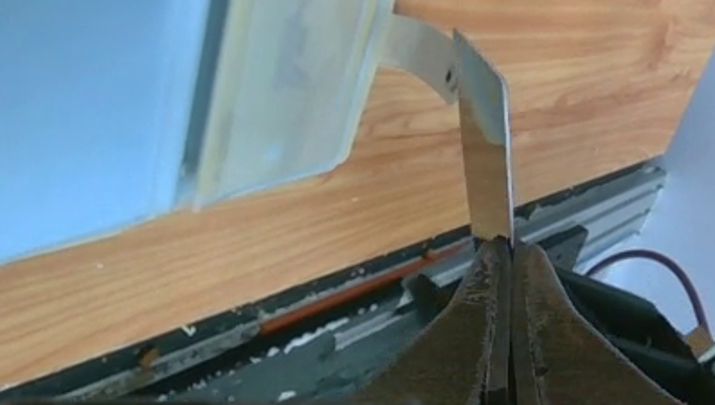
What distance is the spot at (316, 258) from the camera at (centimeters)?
Approximately 35.0 centimeters.
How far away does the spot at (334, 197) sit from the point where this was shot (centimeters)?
About 33.6 centimeters.
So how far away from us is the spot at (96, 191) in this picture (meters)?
It's about 0.232 meters away.
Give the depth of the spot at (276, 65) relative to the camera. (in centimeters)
The spot at (276, 65) sits about 25.2 centimeters away.
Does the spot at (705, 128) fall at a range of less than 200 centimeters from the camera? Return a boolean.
true
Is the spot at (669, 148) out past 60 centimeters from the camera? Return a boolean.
true
